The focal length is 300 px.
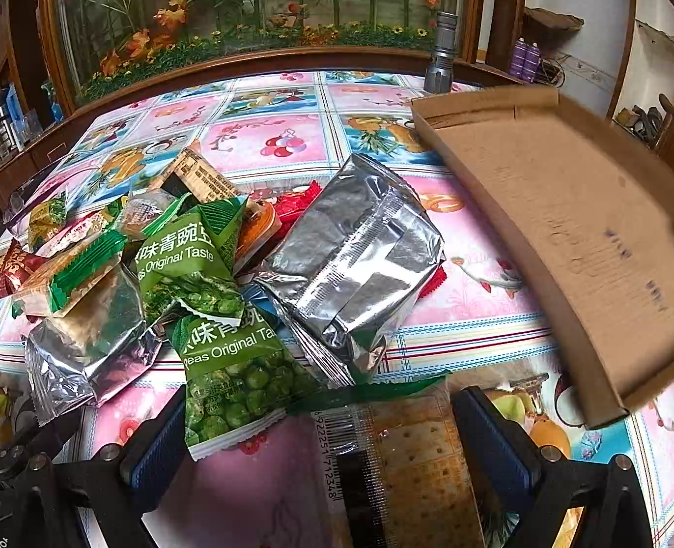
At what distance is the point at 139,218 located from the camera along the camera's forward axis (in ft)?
0.419

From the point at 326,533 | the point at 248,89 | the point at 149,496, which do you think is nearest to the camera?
the point at 149,496

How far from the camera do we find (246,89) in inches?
15.88

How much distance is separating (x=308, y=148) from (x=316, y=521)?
0.258 m

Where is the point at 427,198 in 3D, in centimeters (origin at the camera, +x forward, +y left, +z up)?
(20.0, -6.3, 5.3)

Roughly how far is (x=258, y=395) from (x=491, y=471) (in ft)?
0.259

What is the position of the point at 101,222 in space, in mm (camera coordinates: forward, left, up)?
(140, 141, 35)

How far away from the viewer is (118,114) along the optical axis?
15.42 inches

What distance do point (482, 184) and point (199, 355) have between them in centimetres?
16.3

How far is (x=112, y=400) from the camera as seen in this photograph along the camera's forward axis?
0.333 feet

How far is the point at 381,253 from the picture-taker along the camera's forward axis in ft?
0.387

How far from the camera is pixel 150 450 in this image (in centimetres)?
6.0

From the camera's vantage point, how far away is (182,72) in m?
0.867

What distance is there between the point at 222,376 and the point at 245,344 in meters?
0.013

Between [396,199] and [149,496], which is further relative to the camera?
[396,199]

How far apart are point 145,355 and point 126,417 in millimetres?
31

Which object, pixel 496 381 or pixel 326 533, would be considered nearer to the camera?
pixel 326 533

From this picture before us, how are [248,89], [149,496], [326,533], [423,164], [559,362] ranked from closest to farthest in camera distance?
[149,496], [326,533], [559,362], [423,164], [248,89]

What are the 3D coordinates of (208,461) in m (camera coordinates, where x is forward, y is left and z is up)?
(0.090, 0.049, -0.070)

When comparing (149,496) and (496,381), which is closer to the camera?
(149,496)

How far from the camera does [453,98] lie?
0.251 m

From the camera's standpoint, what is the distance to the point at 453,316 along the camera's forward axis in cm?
13.7

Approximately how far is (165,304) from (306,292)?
2.05 inches
